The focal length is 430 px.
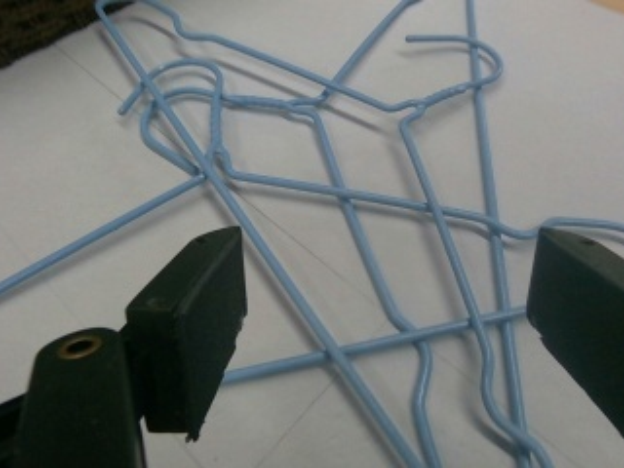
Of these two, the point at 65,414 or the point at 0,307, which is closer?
the point at 65,414

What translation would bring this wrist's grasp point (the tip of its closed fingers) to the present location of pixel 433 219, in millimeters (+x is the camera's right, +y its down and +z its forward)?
(43, -14, 99)

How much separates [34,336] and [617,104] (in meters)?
0.337

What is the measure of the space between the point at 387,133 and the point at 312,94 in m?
0.055

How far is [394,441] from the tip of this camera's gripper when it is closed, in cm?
8.7

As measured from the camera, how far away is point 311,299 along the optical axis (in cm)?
19.2

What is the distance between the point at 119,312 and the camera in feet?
0.637

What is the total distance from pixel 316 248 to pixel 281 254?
1.7 centimetres

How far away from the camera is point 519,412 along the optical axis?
0.521 ft

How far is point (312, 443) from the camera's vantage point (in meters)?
0.161

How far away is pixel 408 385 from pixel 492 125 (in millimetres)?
160

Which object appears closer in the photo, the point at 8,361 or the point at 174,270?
the point at 174,270

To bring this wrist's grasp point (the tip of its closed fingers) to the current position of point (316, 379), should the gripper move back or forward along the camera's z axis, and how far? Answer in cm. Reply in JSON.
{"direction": "forward", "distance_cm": 6.2}

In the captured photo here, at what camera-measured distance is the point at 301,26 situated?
0.299 metres

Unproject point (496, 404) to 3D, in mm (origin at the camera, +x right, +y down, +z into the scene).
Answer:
(73, 68, 162)

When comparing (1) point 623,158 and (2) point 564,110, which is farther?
(2) point 564,110

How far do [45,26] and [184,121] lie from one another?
4.83 inches

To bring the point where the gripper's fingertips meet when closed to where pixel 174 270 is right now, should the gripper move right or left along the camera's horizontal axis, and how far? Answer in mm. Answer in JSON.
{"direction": "left", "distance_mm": 44}

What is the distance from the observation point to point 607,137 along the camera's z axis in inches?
9.19

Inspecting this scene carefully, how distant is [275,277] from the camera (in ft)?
0.651

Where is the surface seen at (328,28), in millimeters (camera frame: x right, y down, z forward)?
(12, -144, 296)

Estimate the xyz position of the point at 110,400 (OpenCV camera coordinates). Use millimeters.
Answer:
(-26, 21, 56)

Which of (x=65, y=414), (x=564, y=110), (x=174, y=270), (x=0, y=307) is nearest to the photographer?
(x=65, y=414)

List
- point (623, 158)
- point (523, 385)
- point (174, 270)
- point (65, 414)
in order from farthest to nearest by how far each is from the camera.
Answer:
point (623, 158)
point (523, 385)
point (174, 270)
point (65, 414)

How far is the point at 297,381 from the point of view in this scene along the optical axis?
17.3 cm

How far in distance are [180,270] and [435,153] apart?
0.610ft

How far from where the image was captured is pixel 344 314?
0.187 metres
